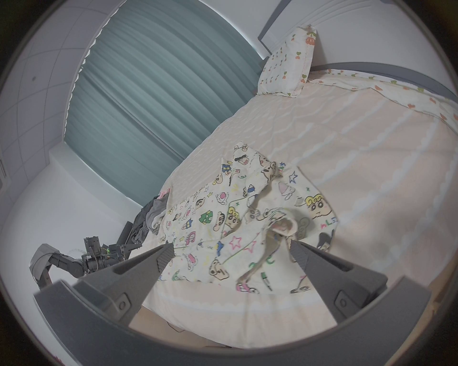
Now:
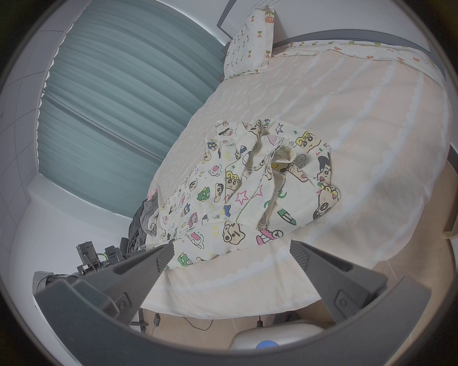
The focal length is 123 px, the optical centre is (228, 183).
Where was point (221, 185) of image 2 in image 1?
[223, 216]
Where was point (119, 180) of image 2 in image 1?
[138, 168]
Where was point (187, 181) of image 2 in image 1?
[196, 195]
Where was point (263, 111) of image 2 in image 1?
[284, 147]
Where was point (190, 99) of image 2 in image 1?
[220, 106]
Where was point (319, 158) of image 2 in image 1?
[321, 234]
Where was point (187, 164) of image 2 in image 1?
[201, 177]
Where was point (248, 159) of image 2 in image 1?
[253, 201]
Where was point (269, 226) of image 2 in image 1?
[249, 281]
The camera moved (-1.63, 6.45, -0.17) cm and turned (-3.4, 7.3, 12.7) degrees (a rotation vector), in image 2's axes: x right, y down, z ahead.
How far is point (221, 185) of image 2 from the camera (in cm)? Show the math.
Same point in image 1: (223, 216)
Lens distortion: small
Without the rotation = (223, 216) rotated by (3.4, -7.3, -12.7) degrees = (214, 211)
Shift in y = 211 - 185 = 26 px
Pixels from centre = 211 - 183 = 28 px
Depth = (focal length · move down - pixels from centre · move ahead) / shift = (123 · 6.45 - 28 · (-0.17)) / 26 = (793.35 - (-4.76)) / 26 = 798.11 / 26 = 30.7 cm
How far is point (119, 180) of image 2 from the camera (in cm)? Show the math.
Same point in image 1: (138, 168)
Lens distortion: too large to triangulate
Estimated depth ≈ 161.7 cm
